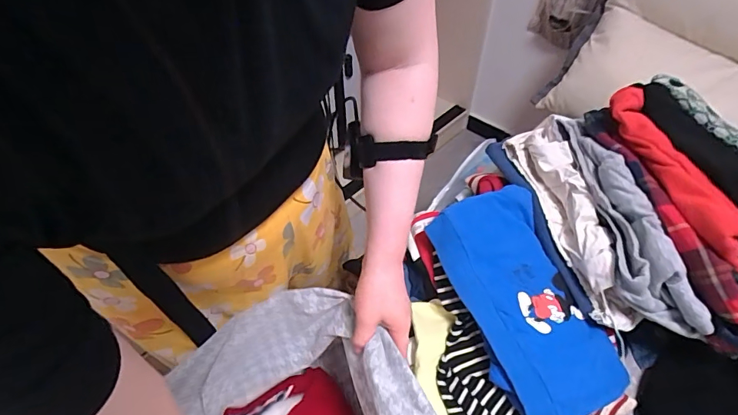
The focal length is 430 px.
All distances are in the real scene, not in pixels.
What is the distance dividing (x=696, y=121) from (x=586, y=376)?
447 millimetres

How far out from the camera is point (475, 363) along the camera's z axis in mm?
677

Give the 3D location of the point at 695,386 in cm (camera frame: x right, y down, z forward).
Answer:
(56.3, 30.9, 74.6)

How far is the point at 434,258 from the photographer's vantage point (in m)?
0.73

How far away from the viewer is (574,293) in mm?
707

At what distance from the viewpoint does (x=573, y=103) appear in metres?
1.25

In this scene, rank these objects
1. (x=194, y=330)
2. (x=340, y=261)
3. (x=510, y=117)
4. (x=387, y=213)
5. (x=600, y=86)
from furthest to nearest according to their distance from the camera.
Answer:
(x=510, y=117)
(x=600, y=86)
(x=340, y=261)
(x=194, y=330)
(x=387, y=213)

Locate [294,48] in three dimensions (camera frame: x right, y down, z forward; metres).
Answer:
(-0.051, -0.107, 0.294)

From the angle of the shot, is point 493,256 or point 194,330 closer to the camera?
point 194,330

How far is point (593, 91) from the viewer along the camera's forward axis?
1.21 meters

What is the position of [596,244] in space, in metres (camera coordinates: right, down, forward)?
(0.352, 0.058, 0.674)

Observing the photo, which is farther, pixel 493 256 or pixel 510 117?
pixel 510 117

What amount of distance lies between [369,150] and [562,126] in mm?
491

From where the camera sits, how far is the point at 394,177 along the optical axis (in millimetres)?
469

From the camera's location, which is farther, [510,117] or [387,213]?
[510,117]

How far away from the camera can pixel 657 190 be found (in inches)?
26.64

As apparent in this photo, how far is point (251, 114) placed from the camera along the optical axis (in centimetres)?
29.8

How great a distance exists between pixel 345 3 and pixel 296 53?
0.06m

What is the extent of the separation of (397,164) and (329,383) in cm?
41.6

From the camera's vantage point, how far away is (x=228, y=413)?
0.59 metres

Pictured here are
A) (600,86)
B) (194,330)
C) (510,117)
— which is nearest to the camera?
(194,330)

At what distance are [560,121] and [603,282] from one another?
1.051 feet

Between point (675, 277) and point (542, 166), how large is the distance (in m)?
0.26
